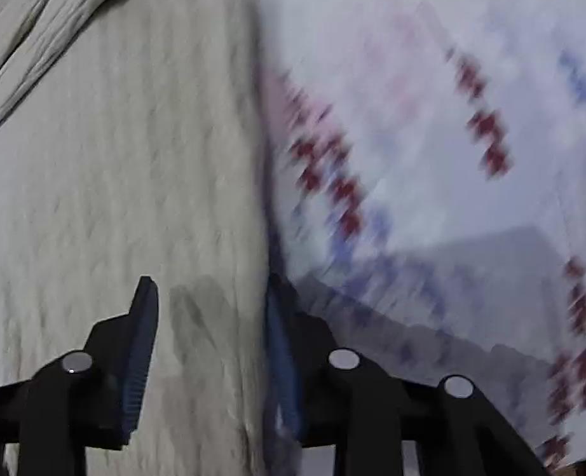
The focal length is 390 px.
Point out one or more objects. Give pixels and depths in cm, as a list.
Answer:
- sweater [109,185]: 16.2 cm

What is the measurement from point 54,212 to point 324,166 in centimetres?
14.8

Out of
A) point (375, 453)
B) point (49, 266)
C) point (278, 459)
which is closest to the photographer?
point (375, 453)

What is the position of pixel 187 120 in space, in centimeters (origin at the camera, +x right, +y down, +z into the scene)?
(-4.0, -4.6, 14.4)

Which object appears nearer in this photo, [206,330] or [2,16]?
[206,330]

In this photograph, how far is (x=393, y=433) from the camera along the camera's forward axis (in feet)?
0.213

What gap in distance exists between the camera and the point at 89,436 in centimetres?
6.3

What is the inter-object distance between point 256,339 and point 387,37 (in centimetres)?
10.5

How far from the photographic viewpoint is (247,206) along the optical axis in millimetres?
128

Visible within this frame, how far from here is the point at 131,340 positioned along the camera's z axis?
8.7cm

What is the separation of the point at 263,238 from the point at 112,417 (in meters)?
0.076

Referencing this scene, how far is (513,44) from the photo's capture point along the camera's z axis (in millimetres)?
94

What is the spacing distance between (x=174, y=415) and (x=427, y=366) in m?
0.099

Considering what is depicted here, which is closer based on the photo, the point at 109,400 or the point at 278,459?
the point at 109,400

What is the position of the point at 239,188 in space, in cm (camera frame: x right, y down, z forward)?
(-1.8, -1.7, 13.0)

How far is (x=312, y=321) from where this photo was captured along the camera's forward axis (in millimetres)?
101

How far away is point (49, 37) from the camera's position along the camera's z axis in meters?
0.181

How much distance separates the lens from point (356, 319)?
0.392 feet
